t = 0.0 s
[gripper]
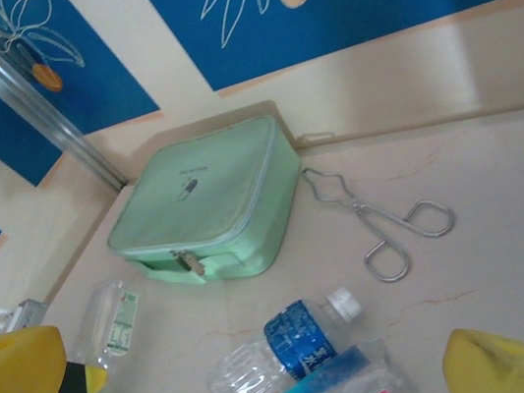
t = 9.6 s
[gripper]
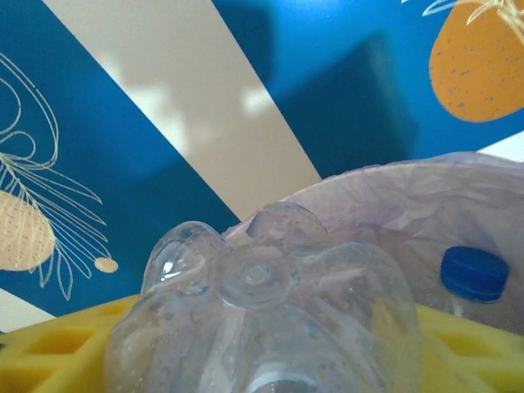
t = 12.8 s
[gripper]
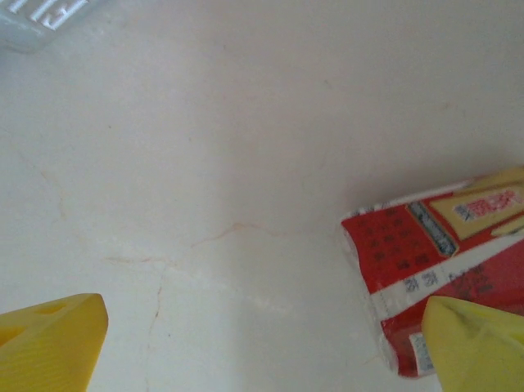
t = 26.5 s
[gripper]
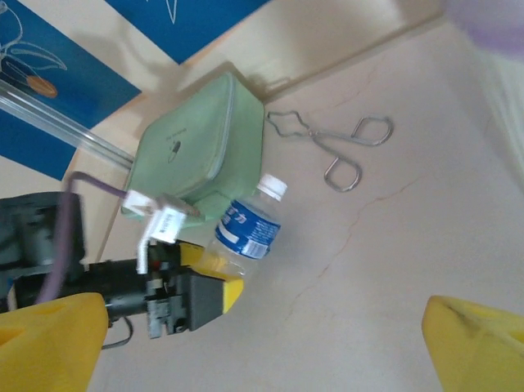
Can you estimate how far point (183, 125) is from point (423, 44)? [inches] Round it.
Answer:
~15 inches
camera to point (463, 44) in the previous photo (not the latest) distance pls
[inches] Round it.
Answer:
~5 inches
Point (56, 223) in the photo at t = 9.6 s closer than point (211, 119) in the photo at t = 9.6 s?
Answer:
No
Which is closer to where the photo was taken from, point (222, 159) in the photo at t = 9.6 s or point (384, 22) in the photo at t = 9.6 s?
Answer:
Point (384, 22) in the photo at t = 9.6 s
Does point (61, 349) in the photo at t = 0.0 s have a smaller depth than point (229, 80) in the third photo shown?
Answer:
Yes
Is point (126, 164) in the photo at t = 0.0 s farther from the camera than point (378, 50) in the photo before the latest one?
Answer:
Yes
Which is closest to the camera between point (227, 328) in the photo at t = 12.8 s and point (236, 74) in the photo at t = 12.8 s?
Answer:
Point (236, 74) in the photo at t = 12.8 s
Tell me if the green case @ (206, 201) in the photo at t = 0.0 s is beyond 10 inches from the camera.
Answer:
Yes
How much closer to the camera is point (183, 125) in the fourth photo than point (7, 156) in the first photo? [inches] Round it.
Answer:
7 inches
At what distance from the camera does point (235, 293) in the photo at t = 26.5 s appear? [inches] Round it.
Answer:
~13 inches
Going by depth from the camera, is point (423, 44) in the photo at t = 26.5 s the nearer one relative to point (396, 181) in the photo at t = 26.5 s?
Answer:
No
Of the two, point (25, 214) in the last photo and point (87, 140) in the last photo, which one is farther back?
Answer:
Point (87, 140) in the last photo
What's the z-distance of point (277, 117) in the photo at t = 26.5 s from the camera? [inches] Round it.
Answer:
~21 inches
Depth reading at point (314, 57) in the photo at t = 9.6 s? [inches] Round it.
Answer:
~12 inches
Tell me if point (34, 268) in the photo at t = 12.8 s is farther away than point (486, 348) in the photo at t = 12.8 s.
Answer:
Yes
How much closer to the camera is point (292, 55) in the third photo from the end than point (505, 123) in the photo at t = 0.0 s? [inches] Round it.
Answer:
6 inches
